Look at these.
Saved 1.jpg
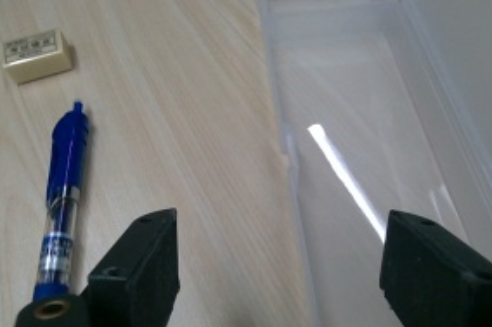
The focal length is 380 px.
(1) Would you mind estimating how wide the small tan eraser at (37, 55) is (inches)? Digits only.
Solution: 1
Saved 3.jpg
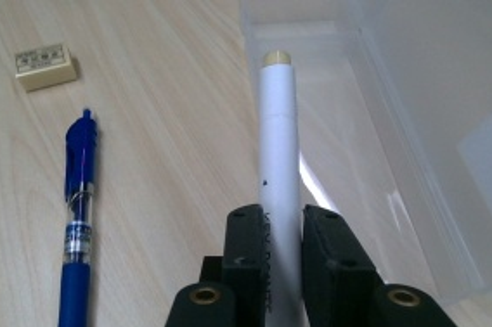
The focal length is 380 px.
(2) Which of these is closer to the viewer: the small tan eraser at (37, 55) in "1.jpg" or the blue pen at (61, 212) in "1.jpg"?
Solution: blue pen
